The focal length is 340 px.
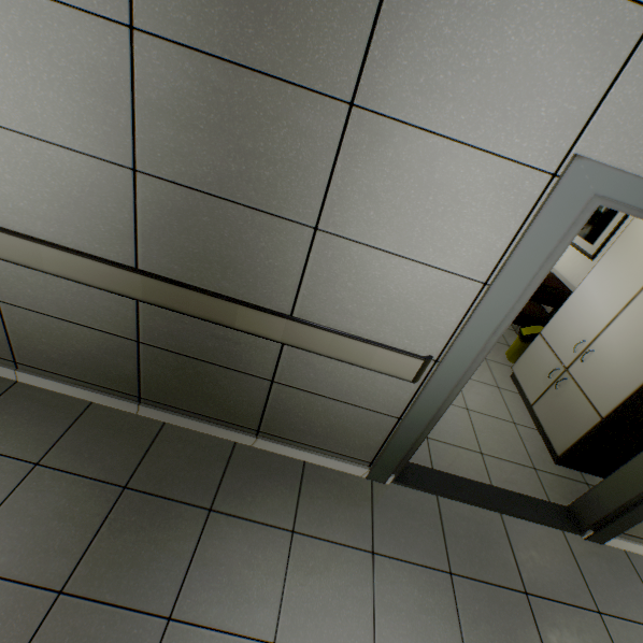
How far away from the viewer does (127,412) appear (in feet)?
7.67

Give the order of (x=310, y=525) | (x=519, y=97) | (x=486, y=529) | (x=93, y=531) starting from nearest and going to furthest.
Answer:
(x=519, y=97) → (x=93, y=531) → (x=310, y=525) → (x=486, y=529)

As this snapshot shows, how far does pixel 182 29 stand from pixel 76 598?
7.80 ft

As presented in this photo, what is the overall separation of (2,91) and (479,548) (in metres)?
3.46

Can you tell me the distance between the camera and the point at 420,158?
133cm

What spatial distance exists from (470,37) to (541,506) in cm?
306

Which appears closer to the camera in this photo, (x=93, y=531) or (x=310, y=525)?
(x=93, y=531)

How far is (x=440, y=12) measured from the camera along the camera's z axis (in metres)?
1.10

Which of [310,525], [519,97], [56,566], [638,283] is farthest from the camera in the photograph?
[638,283]

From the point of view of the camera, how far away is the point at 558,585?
2.24 metres

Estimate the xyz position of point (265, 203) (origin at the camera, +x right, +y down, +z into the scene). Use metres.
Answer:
(-0.25, -0.51, 1.49)

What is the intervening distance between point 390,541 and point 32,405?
7.95ft

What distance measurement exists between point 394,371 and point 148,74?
1.68 meters

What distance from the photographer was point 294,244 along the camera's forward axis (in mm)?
1579

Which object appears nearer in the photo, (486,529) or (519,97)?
(519,97)

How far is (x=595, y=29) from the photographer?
1.08m

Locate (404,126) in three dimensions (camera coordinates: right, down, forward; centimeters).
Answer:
(31, -73, 128)

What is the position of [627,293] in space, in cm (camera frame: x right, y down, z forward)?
(253, -24, 286)

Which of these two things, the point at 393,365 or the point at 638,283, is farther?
the point at 638,283

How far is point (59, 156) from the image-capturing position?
147 cm

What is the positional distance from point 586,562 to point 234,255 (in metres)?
3.13

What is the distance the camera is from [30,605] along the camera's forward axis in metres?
1.49

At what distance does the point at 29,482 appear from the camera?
1.86 m
